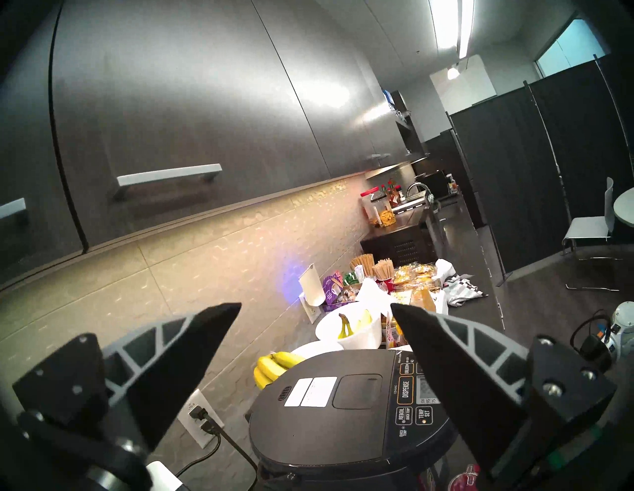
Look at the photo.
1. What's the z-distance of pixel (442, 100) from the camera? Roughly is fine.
About 15 ft
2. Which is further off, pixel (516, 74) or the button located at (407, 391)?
Pixel (516, 74)
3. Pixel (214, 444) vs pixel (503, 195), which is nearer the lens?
Pixel (214, 444)
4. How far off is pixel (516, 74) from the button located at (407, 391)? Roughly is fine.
About 22 ft
